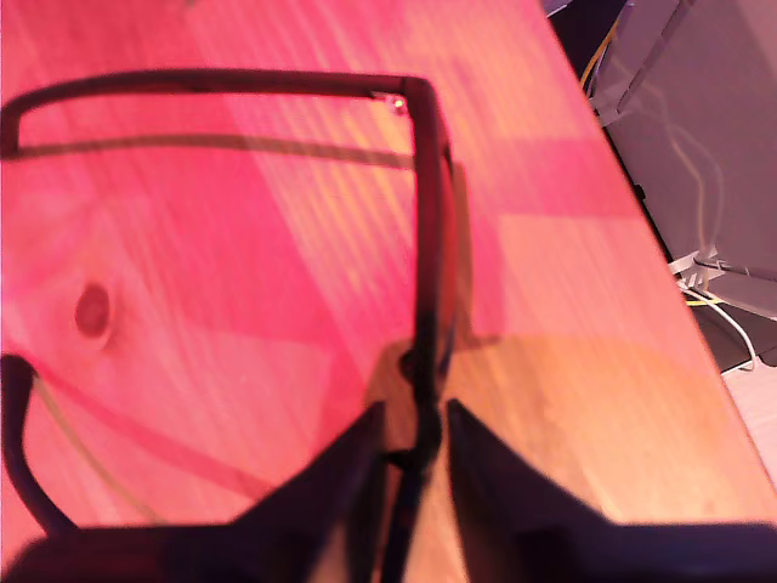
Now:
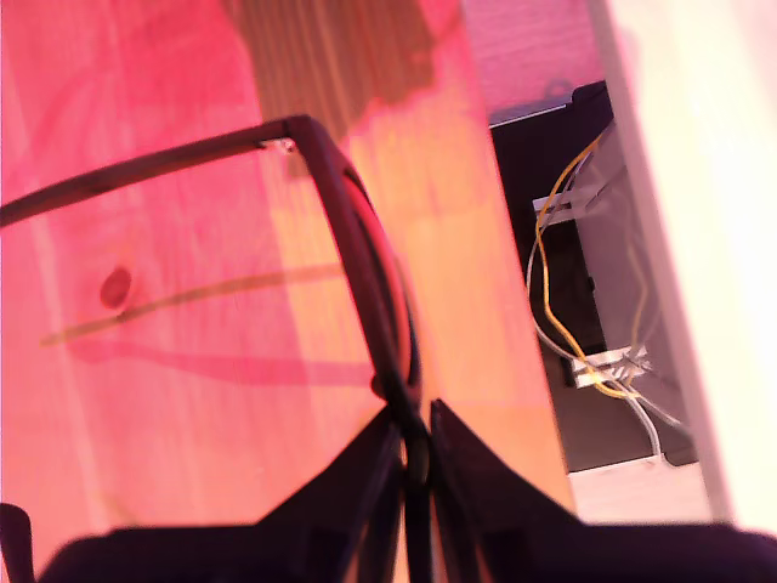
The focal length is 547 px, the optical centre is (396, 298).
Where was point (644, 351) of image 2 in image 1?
[714, 252]
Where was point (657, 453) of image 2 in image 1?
[753, 357]
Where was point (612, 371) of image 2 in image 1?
[684, 281]
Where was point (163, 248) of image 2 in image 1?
[135, 244]
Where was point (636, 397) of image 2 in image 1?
[717, 303]
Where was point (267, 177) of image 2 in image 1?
[241, 118]
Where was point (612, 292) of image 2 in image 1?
[667, 194]
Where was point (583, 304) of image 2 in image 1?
hidden
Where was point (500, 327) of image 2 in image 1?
[601, 234]
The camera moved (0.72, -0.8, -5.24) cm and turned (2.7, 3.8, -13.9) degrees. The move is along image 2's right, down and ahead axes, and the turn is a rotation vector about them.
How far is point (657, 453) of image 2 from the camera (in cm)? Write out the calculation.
Same point in image 1: (753, 357)
Lens distortion: small
Without the rotation = (753, 357) rotated by (-2.7, -3.8, 13.9) degrees = (680, 458)
Parallax in x = 680 − 657 = 23 px
Pixels from centre = 680 − 396 = 284 px
Depth = (focal length × move right − pixels from centre × move ahead) ÷ parallax = (547 × 0.72 − 284 × (-5.24)) ÷ 23 = (393.84 − (-1488.16)) ÷ 23 = 1882 ÷ 23 = 81.8 cm
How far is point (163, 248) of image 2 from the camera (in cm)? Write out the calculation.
Same point in image 1: (135, 244)
Lens distortion: small
Without the rotation = (135, 244) rotated by (-2.7, -3.8, 13.9) degrees = (110, 201)
Parallax in x = 110 − 163 = -53 px
Pixels from centre = 110 − 396 = -286 px
Depth = (focal length × move right − pixels from centre × move ahead) ÷ parallax = (547 × 0.72 − (-286) × (-5.24)) ÷ (-53) = (393.84 − 1498.64) ÷ (-53) = -1104.8 ÷ (-53) = 20.8 cm
